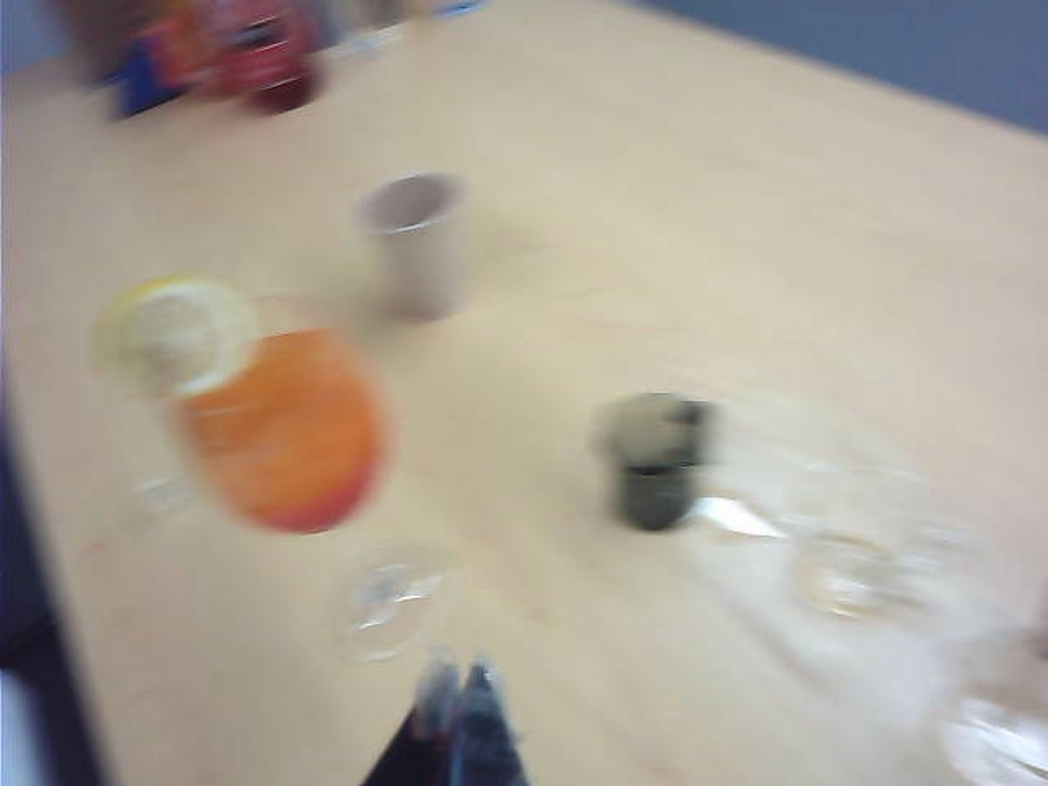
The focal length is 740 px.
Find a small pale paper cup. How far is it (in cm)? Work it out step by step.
Position in the image: (413, 241)
Endpoints: (409, 174), (415, 317)
Size in the image = sqrt((415 - 409)^2 + (317 - 174)^2) = 143 px
Real size ≈ 10.9 cm
Distance = focal length * real size / size in the image = 740 * 10.9 / 143 = 56.4 cm
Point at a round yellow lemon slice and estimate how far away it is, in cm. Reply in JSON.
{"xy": [172, 334], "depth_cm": 29.9}
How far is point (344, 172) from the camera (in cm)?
78.1
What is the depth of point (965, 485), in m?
0.422
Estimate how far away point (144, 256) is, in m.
0.731
